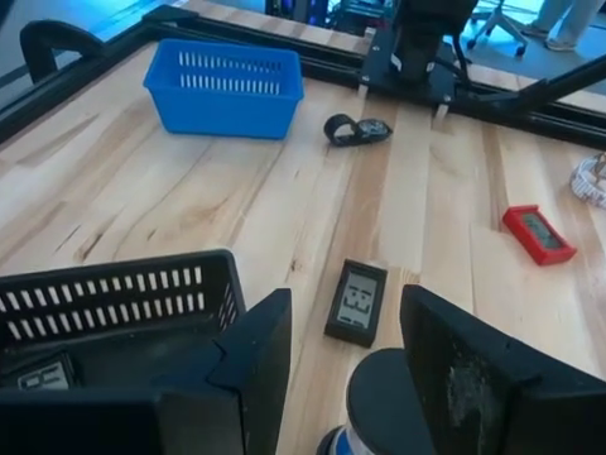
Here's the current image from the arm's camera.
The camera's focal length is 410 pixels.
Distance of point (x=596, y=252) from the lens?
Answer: 383 millimetres
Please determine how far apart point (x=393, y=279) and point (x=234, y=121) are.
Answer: 231 millimetres
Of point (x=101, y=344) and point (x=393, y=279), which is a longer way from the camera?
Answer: point (x=393, y=279)
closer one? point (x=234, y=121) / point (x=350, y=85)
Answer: point (x=234, y=121)
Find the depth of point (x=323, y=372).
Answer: 270 millimetres
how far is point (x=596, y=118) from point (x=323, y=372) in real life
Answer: 532 millimetres
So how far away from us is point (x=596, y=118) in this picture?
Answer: 542 millimetres
